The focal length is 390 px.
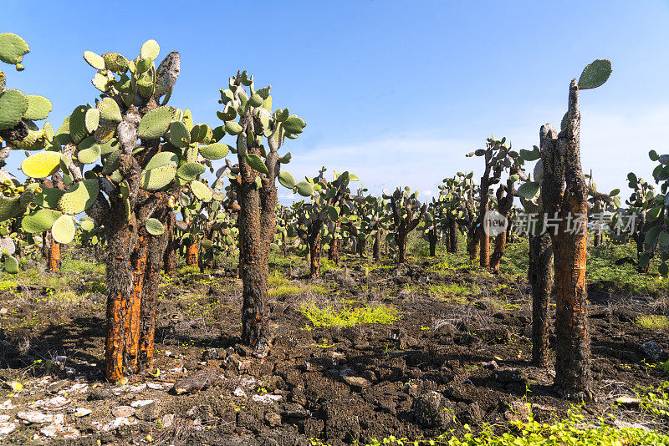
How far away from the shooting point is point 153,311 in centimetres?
441

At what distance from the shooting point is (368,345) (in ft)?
16.9

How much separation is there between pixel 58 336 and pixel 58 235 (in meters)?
2.75

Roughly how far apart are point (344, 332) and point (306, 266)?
8.38 m

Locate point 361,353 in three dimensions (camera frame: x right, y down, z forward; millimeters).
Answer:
(342, 1646, 4906)

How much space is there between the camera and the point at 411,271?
39.4ft

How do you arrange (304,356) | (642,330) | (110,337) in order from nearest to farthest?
1. (110,337)
2. (304,356)
3. (642,330)

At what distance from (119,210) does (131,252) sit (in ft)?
1.43

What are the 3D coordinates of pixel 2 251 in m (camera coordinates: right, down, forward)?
(-4.85, 0.42, 5.70)

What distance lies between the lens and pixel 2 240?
15.3 feet

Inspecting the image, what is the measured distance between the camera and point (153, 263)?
4.36m

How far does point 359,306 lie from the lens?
763 cm

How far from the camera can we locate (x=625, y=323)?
6.46 metres

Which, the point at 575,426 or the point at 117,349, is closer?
the point at 575,426

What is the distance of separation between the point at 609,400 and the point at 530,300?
4.53 m

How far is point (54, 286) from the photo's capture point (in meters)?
8.92

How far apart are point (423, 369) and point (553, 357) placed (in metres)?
1.64

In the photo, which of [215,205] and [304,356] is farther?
[215,205]

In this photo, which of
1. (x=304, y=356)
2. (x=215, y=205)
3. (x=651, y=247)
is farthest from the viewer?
(x=215, y=205)

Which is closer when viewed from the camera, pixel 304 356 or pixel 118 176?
pixel 118 176

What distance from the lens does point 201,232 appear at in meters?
11.9

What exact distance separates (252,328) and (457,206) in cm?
1426

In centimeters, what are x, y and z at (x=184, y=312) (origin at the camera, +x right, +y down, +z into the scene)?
(-269, 161, 698)
